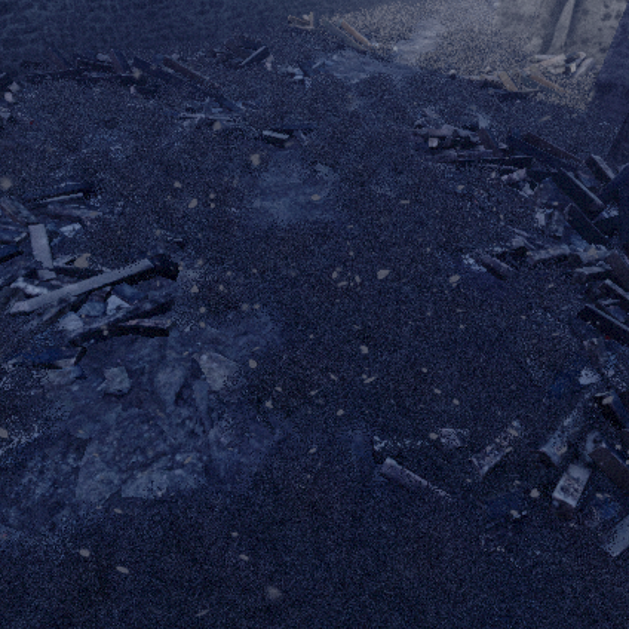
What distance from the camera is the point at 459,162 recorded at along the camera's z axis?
8.53 meters

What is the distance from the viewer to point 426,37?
16.9 m

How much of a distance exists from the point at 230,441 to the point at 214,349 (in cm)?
124

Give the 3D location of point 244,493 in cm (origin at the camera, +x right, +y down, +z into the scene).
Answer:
(-58, 151, 414)

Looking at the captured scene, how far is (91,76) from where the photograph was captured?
35.4ft

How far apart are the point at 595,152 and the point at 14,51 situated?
499 inches

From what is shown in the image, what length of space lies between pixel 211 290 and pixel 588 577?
14.5 feet

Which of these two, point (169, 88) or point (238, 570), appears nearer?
point (238, 570)

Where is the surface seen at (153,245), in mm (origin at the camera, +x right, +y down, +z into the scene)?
(-2134, -939, 6483)

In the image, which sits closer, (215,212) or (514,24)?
(215,212)

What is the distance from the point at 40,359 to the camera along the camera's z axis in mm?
5018

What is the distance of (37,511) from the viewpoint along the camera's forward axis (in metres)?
4.11

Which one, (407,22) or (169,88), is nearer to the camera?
(169,88)

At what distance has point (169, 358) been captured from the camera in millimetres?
5293

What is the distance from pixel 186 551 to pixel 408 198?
19.4ft

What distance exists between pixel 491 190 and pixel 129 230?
230 inches

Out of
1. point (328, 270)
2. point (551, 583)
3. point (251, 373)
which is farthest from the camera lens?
point (328, 270)

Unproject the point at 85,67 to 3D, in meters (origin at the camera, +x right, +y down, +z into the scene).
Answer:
(-5.12, -5.59, 10.85)

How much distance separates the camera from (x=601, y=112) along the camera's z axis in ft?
36.6

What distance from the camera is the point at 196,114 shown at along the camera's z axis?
9.99 meters

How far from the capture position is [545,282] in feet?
20.2

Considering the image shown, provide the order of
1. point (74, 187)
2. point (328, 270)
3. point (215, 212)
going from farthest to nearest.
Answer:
point (74, 187), point (215, 212), point (328, 270)

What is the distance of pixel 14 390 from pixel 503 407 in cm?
469
